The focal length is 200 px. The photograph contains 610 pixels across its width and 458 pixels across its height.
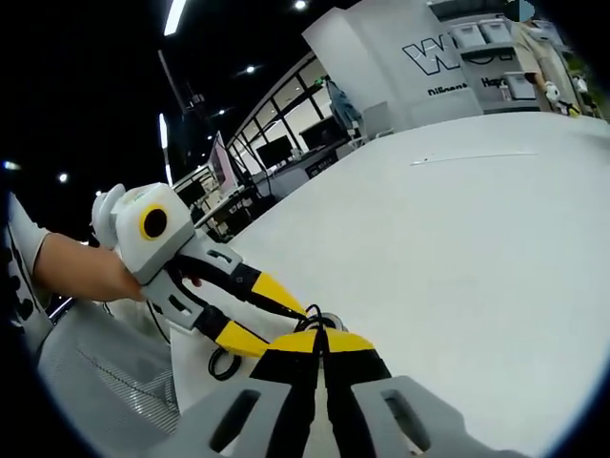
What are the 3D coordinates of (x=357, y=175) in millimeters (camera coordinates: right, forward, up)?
(119, 514, 160)

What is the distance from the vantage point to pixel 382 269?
0.184m

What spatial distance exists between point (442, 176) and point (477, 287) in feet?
0.777

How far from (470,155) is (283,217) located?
465mm

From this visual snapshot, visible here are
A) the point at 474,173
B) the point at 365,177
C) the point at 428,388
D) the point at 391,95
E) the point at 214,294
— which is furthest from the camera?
the point at 391,95

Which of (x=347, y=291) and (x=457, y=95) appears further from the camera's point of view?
(x=457, y=95)

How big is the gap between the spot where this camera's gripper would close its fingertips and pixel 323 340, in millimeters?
29

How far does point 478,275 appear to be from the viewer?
11.5 cm

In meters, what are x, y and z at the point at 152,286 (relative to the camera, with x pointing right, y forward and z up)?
(-0.134, 0.125, -0.043)

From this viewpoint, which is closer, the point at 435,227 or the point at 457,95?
the point at 435,227

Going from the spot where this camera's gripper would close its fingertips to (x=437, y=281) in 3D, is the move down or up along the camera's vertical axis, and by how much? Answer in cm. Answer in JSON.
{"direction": "up", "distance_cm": 2.4}

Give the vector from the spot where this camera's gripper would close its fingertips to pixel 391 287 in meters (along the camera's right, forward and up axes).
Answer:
(0.063, 0.035, 0.017)

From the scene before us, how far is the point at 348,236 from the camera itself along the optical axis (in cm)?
27.1

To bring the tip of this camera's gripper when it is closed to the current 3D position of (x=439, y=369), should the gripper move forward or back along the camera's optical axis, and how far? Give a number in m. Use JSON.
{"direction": "back", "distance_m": 0.044}

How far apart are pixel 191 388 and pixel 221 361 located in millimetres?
58

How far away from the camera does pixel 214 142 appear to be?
691mm

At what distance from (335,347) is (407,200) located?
0.817ft

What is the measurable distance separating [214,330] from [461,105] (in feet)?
4.439

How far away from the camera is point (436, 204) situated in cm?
22.3

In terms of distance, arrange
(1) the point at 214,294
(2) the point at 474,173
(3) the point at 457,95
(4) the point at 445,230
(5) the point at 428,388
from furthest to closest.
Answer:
1. (3) the point at 457,95
2. (1) the point at 214,294
3. (2) the point at 474,173
4. (4) the point at 445,230
5. (5) the point at 428,388

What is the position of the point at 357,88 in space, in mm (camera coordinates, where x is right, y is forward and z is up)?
(513, 1845, 1690)

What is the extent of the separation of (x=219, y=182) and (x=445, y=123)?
107.2 centimetres

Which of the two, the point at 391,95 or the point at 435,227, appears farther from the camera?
the point at 391,95

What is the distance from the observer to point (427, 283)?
5.56 inches

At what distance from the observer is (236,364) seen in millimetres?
157

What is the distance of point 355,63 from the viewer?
5.399ft

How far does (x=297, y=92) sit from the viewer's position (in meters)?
2.883
